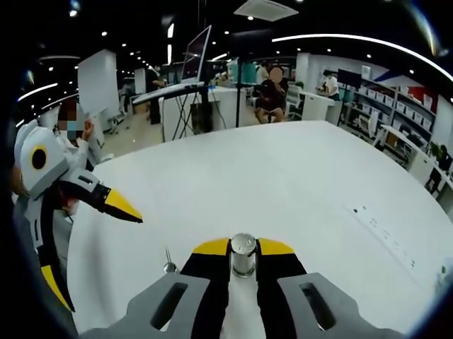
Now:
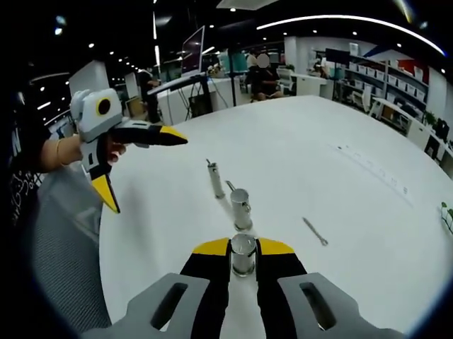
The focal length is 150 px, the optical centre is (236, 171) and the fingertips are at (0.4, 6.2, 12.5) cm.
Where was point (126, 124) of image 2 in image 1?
[72, 175]
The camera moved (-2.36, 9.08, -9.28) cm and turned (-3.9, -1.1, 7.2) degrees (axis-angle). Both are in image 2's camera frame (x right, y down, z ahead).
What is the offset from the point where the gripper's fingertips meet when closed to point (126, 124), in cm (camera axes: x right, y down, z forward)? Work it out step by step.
Same point in image 1: (72, 175)
Lens distortion: too large to triangulate
Depth by eye ≈ 18.9 cm
Right of the camera ≈ -18.2 cm
Down from the camera ≈ -7.9 cm
Offset = (right, down, depth) - fingertips = (-18.2, -7.9, 18.9) - (0.4, 6.2, 12.5) = (-18.6, -14.1, 6.4) cm
Would closing now pinch that exact spot? no
